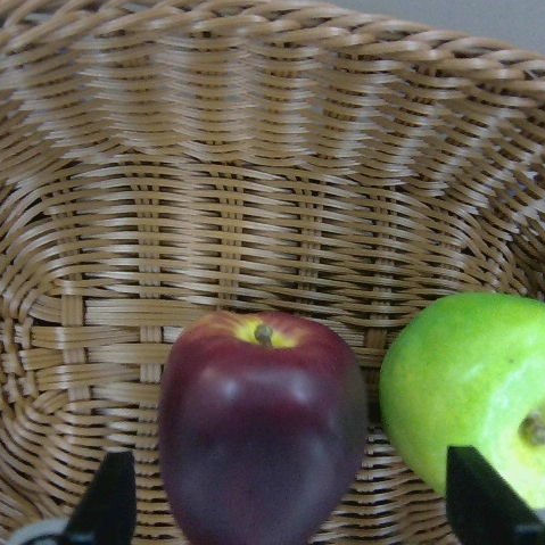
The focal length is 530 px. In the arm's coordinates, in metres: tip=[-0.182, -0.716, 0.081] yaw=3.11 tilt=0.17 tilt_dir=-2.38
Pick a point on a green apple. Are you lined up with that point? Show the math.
Green apple: pixel (497, 373)
Where the gripper would land: (285, 459)
Offset right in the image ~ 0.072 m
Offset up in the image ~ 0.023 m
Image right, in the arm's axes = (cos(yaw), sin(yaw)) = (cos(3.11), sin(3.11)) = (-1.000, 0.032)
Image up, in the arm's axes = (-sin(yaw), cos(yaw)) = (-0.032, -1.000)
Move = offset right * image right + offset up * image up = 0.072 * (-1.000, 0.032) + 0.023 * (-0.032, -1.000) = (-0.073, -0.021) m
Goal = tip + move = (-0.182, -0.716) + (-0.073, -0.021) = (-0.255, -0.737) m
Distance to move = sqrt((-0.073)**2 + (-0.021)**2) = 0.076 m
Lined up (within 0.02 m)? 0.076 >= 0.02, so no
